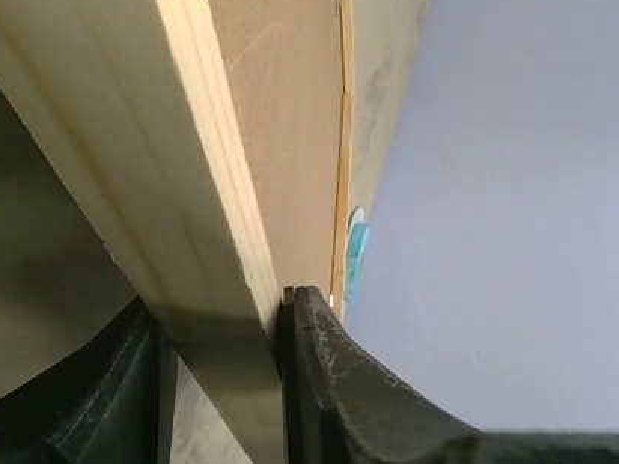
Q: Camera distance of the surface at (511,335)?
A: 80.7 centimetres
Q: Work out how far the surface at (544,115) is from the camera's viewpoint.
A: 83.8 centimetres
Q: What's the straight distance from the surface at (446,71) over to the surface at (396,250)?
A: 25.2 centimetres
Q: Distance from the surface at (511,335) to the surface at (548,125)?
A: 26.8 centimetres
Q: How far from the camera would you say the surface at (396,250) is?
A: 85.2 centimetres
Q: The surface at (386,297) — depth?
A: 84.7 centimetres
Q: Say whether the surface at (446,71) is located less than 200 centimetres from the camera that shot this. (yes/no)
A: yes
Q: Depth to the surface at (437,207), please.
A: 84.9 centimetres
